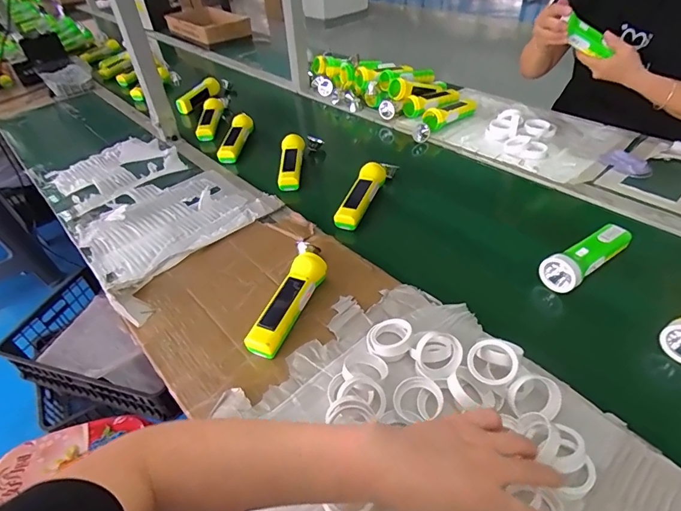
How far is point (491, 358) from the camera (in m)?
0.46
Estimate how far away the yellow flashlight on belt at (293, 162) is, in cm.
86.8
